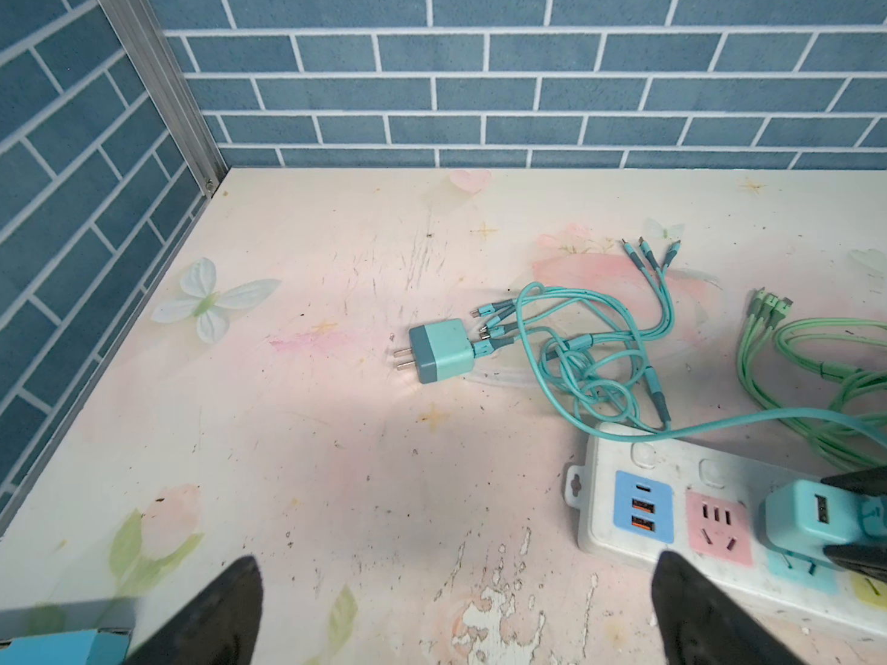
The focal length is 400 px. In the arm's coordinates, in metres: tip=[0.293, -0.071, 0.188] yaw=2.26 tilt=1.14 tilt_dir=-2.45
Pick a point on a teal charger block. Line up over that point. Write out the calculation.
Teal charger block: pixel (813, 512)
Going straight down, the gripper lands at: (447, 641)
Error right in the picture ≈ 0.172 m
Error up in the picture ≈ 0.039 m
Picture right, in the arm's axes = (cos(yaw), sin(yaw)) = (cos(2.26), sin(2.26)) = (-0.636, 0.772)
Picture up, in the arm's axes = (-sin(yaw), cos(yaw)) = (-0.772, -0.636)
Move = error right · picture right + error up · picture up = 0.172 · (-0.636, 0.772) + 0.039 · (-0.772, -0.636) = (-0.139, 0.108) m
Goal = tip + move = (0.293, -0.071) + (-0.139, 0.108) = (0.154, 0.037) m
Length of the move = √((-0.139)² + 0.108²) = 0.176 m
Lined up to begin with (within 0.02 m)? 0.176 ≥ 0.02, so no
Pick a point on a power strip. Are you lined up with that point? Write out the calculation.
Power strip: pixel (668, 494)
Going straight down, the gripper lands at: (447, 641)
Error right in the picture ≈ 0.134 m
Error up in the picture ≈ 0.064 m
Picture right, in the arm's axes = (cos(yaw), sin(yaw)) = (cos(2.26), sin(2.26)) = (-0.636, 0.772)
Picture up, in the arm's axes = (-sin(yaw), cos(yaw)) = (-0.772, -0.636)
Move = error right · picture right + error up · picture up = 0.134 · (-0.636, 0.772) + 0.064 · (-0.772, -0.636) = (-0.135, 0.063) m
Goal = tip + move = (0.293, -0.071) + (-0.135, 0.063) = (0.158, -0.008) m
Length of the move = √((-0.135)² + 0.063²) = 0.149 m
Lined up (within 0.02 m)? 0.149 ≥ 0.02, so no
